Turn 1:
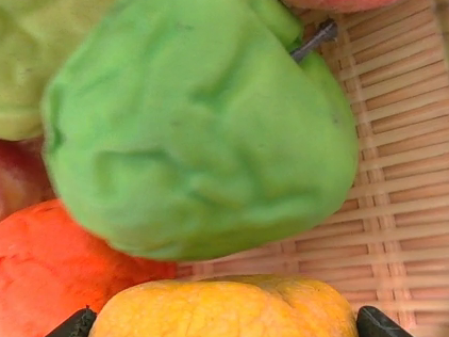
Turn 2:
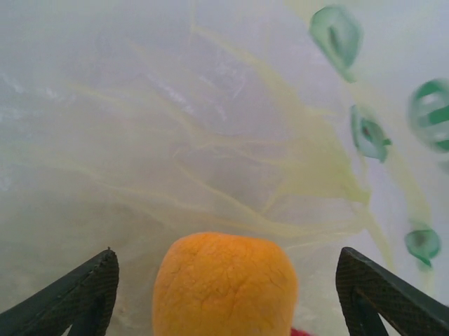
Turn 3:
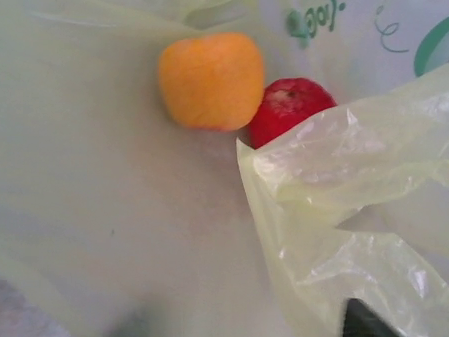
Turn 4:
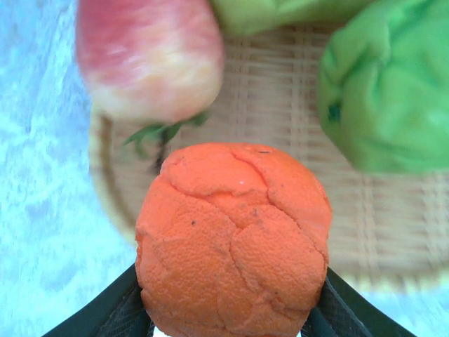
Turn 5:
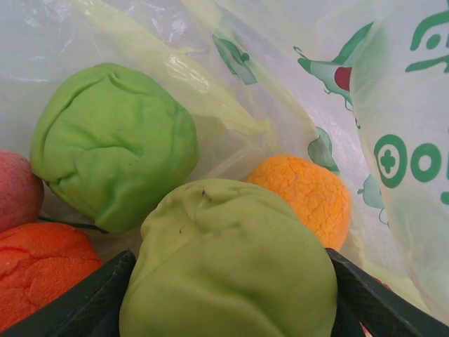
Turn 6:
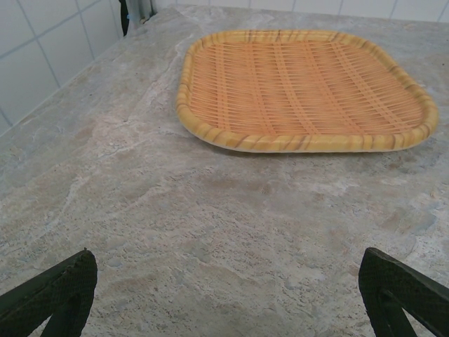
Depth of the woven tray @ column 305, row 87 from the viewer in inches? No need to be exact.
About 10 inches.

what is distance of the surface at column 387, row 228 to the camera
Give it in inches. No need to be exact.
About 6 inches from the camera.

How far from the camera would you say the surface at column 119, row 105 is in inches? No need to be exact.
Approximately 10 inches.

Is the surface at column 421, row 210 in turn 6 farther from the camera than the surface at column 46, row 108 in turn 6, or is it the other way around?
The surface at column 46, row 108 in turn 6 is further.

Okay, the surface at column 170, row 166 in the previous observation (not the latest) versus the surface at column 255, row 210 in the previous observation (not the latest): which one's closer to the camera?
The surface at column 255, row 210 in the previous observation (not the latest) is nearer the lens.

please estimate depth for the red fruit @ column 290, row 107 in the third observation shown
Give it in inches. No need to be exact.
Around 10 inches.

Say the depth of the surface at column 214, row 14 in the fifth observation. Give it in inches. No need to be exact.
Looks like 9 inches.

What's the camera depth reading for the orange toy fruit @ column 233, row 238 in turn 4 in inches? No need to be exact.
That's 3 inches.

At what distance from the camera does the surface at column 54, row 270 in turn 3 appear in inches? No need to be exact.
It's about 8 inches away.

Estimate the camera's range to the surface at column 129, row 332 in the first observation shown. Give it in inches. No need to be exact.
It's 3 inches away.

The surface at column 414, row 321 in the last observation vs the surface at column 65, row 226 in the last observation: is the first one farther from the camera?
no

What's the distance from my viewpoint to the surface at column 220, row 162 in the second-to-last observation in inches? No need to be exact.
The depth is 7 inches.

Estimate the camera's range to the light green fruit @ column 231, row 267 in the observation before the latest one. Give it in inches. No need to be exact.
Roughly 3 inches from the viewpoint.

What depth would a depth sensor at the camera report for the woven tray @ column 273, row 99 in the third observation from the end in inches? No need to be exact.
Depth: 6 inches.

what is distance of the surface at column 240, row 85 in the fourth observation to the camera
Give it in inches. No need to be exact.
I'd estimate 6 inches.

